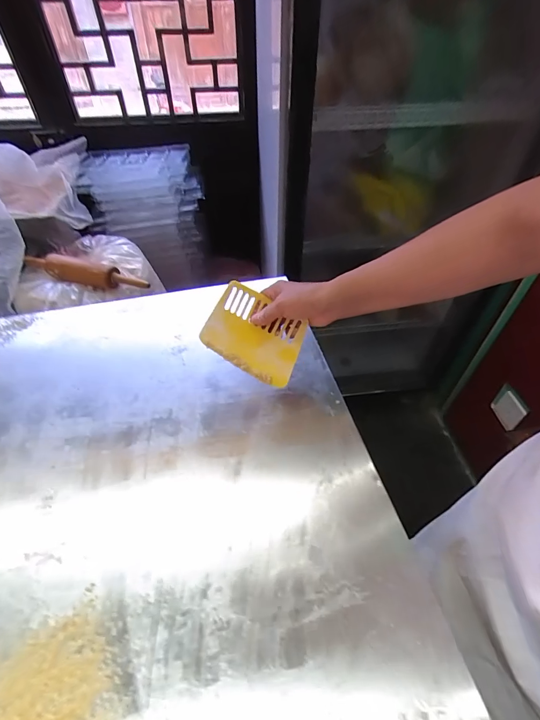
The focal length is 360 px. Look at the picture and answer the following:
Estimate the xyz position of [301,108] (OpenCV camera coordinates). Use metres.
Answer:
(0.062, -0.490, 0.705)

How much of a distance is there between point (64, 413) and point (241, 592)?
1.201 feet

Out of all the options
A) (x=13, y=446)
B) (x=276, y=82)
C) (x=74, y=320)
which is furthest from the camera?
(x=276, y=82)

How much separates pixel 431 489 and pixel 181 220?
127.5cm

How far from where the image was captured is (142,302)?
717 millimetres

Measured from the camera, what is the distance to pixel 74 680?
1.154 ft

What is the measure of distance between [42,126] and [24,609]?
4.186ft

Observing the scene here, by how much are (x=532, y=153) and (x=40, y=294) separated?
44.48 inches

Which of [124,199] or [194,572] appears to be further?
[124,199]

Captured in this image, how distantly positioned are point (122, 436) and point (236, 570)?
24.6 centimetres

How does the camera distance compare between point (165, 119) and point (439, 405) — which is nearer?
point (165, 119)

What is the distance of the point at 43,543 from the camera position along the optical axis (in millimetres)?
435

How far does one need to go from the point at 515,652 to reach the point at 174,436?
50.1 cm

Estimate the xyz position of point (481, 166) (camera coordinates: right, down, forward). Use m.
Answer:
(0.523, -0.478, 0.895)

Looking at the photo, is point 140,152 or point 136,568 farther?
point 140,152

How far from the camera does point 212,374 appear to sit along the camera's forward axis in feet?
1.996

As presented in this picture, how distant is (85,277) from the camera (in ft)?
2.758

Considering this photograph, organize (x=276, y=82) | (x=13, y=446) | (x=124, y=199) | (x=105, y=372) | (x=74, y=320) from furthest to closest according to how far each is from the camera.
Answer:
1. (x=276, y=82)
2. (x=124, y=199)
3. (x=74, y=320)
4. (x=105, y=372)
5. (x=13, y=446)

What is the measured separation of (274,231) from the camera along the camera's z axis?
5.430ft

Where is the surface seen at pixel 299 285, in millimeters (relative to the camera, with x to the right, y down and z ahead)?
(41, -106, 513)

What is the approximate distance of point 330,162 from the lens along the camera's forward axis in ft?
2.805

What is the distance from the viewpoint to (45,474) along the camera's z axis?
19.29 inches

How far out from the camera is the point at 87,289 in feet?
2.759
